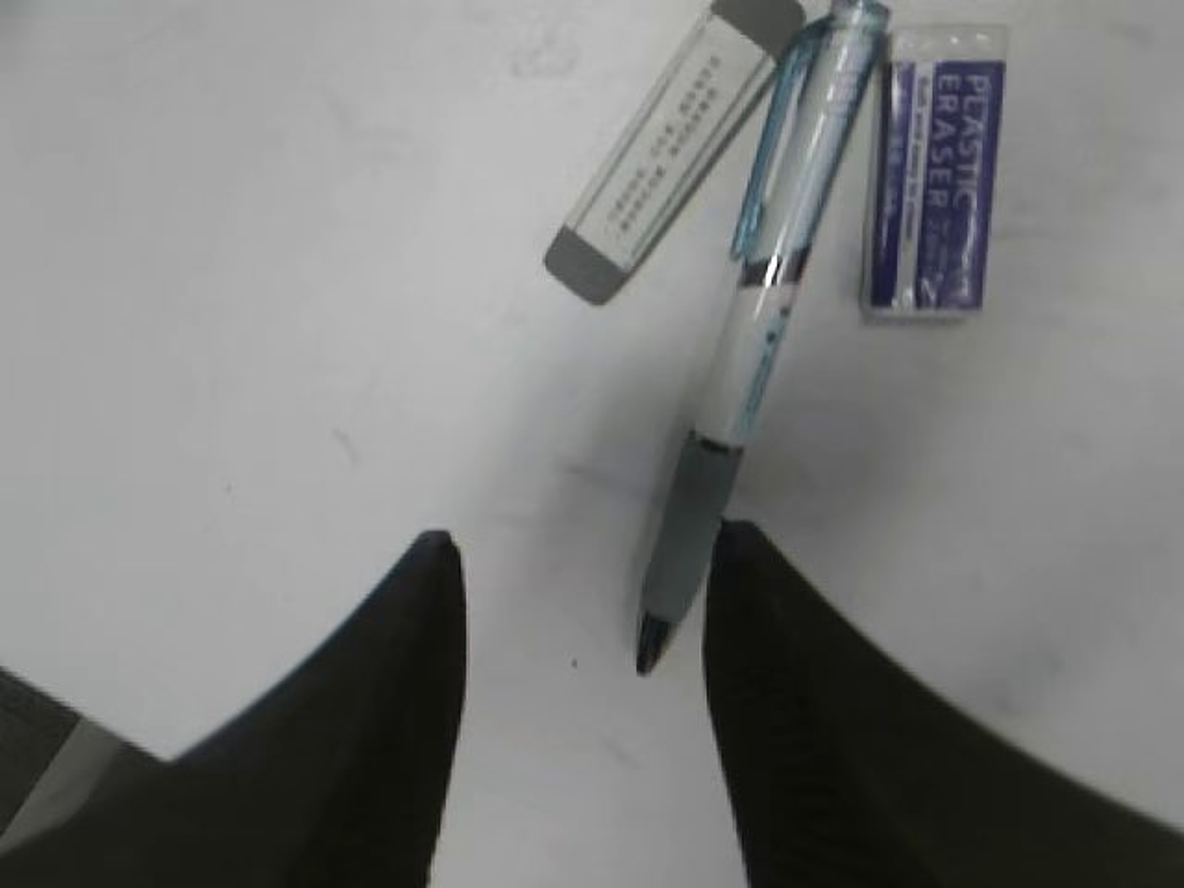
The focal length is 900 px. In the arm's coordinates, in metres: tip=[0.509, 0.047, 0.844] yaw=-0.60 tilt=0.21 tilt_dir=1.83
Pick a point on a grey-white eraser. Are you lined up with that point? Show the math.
Grey-white eraser: pixel (665, 156)
Going straight down, the gripper lands at: (634, 434)
Error right in the picture ≈ 0.005 m
Error up in the picture ≈ 0.056 m
Picture right, in the arm's axes = (cos(yaw), sin(yaw)) = (cos(-0.60), sin(-0.60)) = (0.825, -0.565)
Picture up, in the arm's axes = (-sin(yaw), cos(yaw)) = (0.565, 0.825)
Move = error right · picture right + error up · picture up = 0.005 · (0.825, -0.565) + 0.056 · (0.565, 0.825) = (0.036, 0.043) m
Goal = tip + move = (0.509, 0.047) + (0.036, 0.043) = (0.545, 0.090) m
Distance to move = √(0.036² + 0.043²) = 0.056 m
Lined up (within 0.02 m)? 0.056 ≥ 0.02, so no
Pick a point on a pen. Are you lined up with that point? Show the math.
Pen: pixel (768, 333)
Going straight down, the gripper lands at: (634, 434)
Error right in the picture ≈ 0.026 m
Error up in the picture ≈ 0.022 m
Picture right, in the arm's axes = (cos(yaw), sin(yaw)) = (cos(-0.60), sin(-0.60)) = (0.825, -0.565)
Picture up, in the arm's axes = (-sin(yaw), cos(yaw)) = (0.565, 0.825)
Move = error right · picture right + error up · picture up = 0.026 · (0.825, -0.565) + 0.022 · (0.565, 0.825) = (0.034, 0.003) m
Goal = tip + move = (0.509, 0.047) + (0.034, 0.003) = (0.543, 0.050) m
Distance to move = √(0.034² + 0.003²) = 0.034 m
Lined up (within 0.02 m)? 0.034 ≥ 0.02, so no
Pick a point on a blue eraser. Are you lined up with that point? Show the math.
Blue eraser: pixel (938, 176)
Going straight down, the gripper lands at: (634, 434)
Error right in the picture ≈ 0.053 m
Error up in the picture ≈ 0.052 m
Picture right, in the arm's axes = (cos(yaw), sin(yaw)) = (cos(-0.60), sin(-0.60)) = (0.825, -0.565)
Picture up, in the arm's axes = (-sin(yaw), cos(yaw)) = (0.565, 0.825)
Move = error right · picture right + error up · picture up = 0.053 · (0.825, -0.565) + 0.052 · (0.565, 0.825) = (0.073, 0.013) m
Goal = tip + move = (0.509, 0.047) + (0.073, 0.013) = (0.582, 0.060) m
Distance to move = √(0.073² + 0.013²) = 0.074 m
Lined up (within 0.02 m)? 0.074 ≥ 0.02, so no
